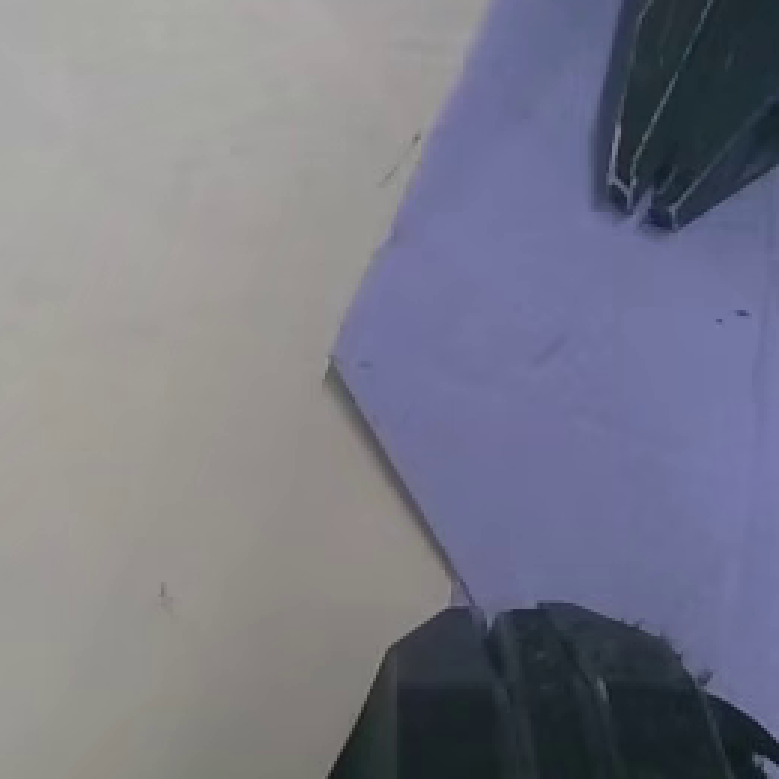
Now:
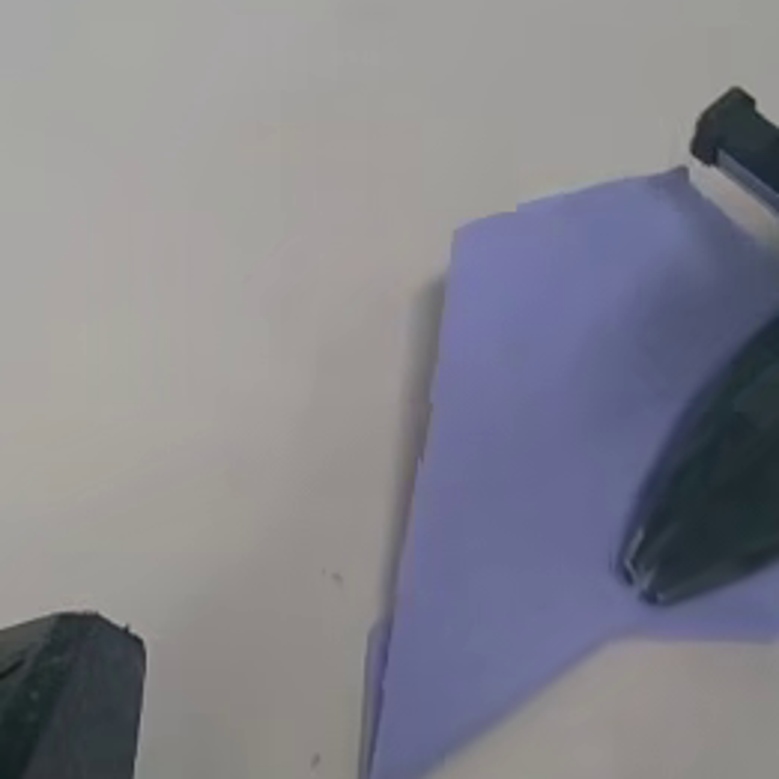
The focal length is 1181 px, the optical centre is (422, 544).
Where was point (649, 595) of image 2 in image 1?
moved
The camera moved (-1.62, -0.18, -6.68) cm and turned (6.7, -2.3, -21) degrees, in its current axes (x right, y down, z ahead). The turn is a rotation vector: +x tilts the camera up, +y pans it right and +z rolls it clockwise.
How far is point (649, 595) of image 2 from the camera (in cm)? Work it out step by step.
Match in image 1: it moved, so can't triangulate
Estimated depth ≈ 18.3 cm
